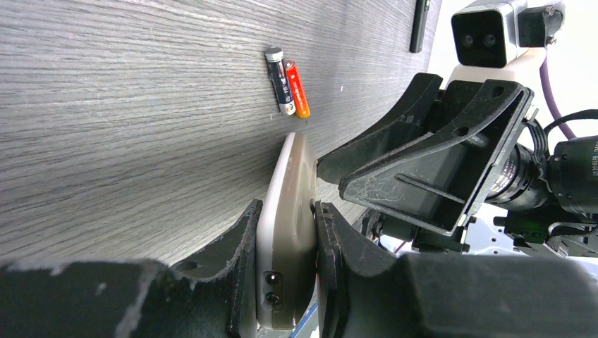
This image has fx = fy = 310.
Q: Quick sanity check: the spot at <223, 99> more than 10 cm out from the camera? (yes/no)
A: yes
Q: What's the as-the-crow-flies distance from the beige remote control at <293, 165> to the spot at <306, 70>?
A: approx. 9.9 cm
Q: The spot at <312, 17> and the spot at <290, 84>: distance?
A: approx. 5.8 cm
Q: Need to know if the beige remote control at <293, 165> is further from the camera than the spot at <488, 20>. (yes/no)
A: no
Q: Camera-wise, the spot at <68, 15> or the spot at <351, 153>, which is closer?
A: the spot at <68, 15>
